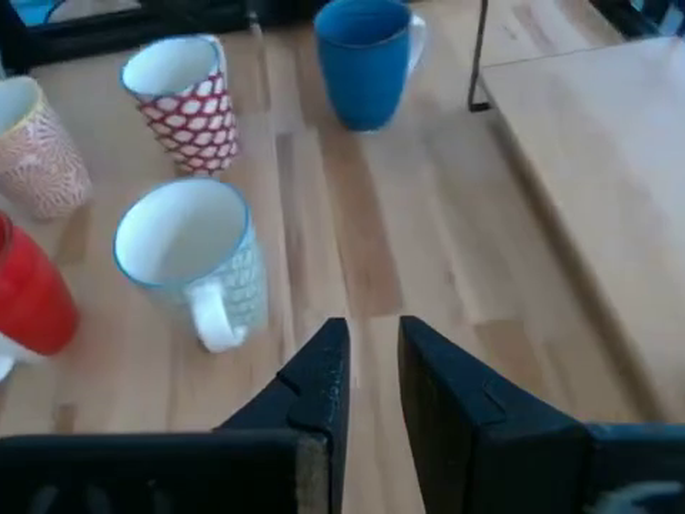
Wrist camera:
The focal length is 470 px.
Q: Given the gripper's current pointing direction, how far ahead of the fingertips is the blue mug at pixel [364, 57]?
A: roughly 0.333 m
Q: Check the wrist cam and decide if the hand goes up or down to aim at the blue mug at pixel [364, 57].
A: up
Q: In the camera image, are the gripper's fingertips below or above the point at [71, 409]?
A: above
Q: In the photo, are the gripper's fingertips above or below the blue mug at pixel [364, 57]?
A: below
